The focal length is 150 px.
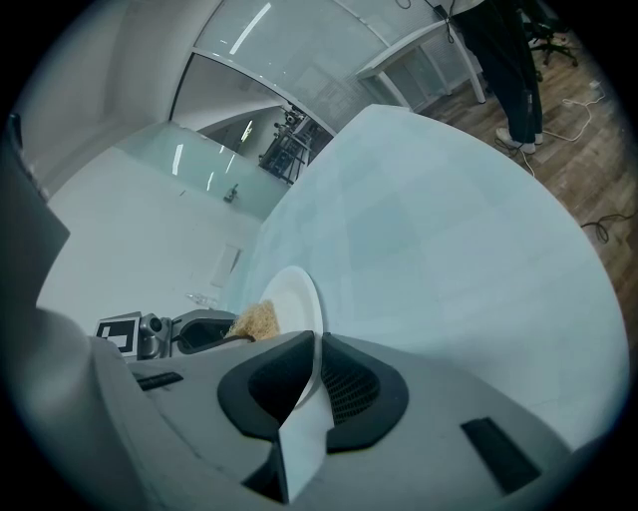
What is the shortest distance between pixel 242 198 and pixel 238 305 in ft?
4.273

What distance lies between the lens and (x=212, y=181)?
3.796 feet

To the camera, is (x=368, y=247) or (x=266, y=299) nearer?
(x=368, y=247)

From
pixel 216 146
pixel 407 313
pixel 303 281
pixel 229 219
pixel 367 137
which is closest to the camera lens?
pixel 407 313

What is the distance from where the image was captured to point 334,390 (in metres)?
0.077

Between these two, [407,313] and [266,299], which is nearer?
[407,313]

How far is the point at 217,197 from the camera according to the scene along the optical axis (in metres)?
1.144

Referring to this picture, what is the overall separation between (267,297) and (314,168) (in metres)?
0.260

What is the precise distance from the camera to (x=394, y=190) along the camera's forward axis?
4.16 inches

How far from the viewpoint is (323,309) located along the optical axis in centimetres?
12.1

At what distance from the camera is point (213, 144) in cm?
130.9

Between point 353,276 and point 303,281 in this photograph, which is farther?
point 303,281

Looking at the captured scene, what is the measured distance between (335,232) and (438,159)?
0.107 metres

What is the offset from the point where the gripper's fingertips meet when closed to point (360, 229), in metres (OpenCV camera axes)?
(0.041, -0.074, 0.015)

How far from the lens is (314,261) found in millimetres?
158

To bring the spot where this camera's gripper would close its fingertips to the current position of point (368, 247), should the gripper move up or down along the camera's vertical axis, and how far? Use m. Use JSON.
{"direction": "up", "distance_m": 0.059}

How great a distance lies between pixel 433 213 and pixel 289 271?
0.487ft

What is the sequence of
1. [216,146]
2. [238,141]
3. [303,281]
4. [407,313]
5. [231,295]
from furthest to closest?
[238,141] → [216,146] → [231,295] → [303,281] → [407,313]

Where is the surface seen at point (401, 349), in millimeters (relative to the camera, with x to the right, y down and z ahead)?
(45, 52, 68)

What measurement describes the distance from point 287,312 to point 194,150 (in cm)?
196.8

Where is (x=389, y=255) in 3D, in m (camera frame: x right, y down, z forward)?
(0.045, 0.001, 0.092)

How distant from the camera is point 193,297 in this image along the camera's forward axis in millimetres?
742

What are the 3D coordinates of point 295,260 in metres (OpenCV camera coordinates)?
(-0.031, 0.008, 0.193)

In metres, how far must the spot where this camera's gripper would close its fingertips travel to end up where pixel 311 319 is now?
0.017

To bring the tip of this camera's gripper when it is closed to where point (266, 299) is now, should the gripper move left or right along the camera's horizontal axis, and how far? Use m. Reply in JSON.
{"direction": "left", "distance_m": 0.065}

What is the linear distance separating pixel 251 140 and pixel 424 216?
179.22 inches

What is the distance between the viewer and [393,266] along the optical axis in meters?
0.087
